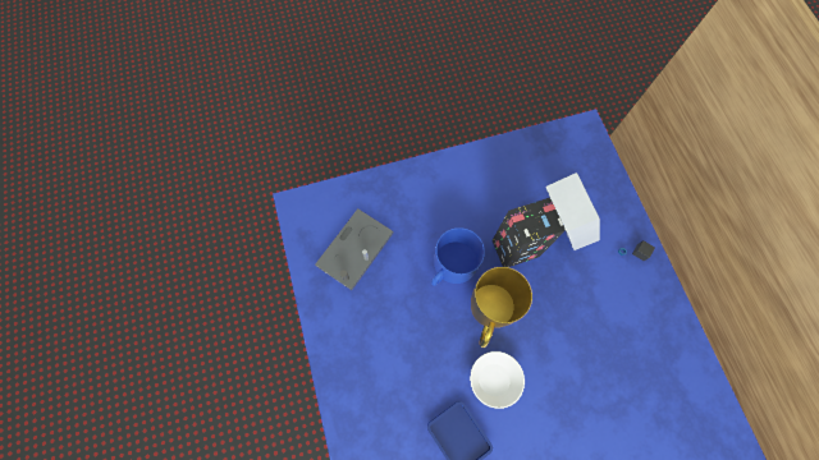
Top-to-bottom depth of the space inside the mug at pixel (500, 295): 10.7 cm
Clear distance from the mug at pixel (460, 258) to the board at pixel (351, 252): 9.0 cm
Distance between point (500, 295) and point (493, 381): 15.0 cm
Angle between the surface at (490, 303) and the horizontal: 0°
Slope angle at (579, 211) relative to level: 23°
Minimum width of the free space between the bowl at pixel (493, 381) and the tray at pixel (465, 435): 2.6 cm
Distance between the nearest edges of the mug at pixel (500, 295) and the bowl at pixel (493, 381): 1.6 cm
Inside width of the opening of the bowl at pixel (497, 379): 8.7 cm
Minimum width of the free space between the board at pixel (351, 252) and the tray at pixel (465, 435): 26.5 cm
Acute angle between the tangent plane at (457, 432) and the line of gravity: 90°
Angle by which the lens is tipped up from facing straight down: 19°
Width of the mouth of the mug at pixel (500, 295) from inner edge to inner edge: 8.8 cm
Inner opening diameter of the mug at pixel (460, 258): 8.1 cm
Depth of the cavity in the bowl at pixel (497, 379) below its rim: 2.9 cm
